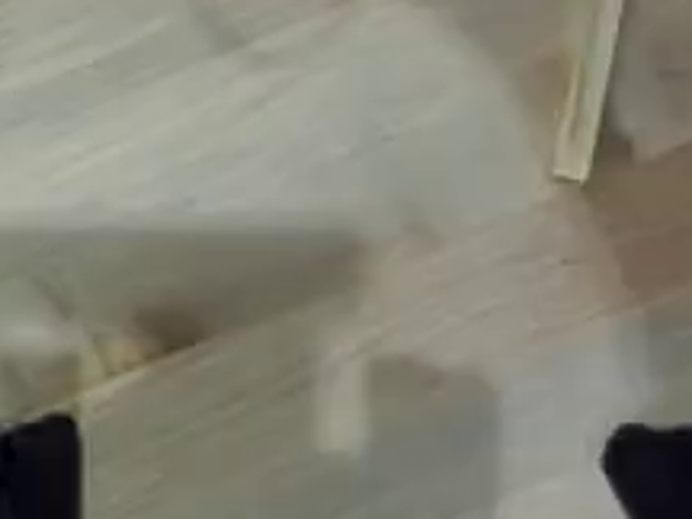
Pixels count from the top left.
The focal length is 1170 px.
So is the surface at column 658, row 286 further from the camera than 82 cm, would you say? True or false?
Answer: false
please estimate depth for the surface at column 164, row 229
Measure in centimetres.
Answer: I'd say 40.6 cm.
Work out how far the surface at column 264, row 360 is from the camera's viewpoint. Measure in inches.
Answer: 16.1 in or so.
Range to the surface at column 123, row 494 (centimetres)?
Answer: 39.3 cm, roughly.
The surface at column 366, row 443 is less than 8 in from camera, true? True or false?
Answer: false
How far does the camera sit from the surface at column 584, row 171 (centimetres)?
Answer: Maybe 44.0 cm.
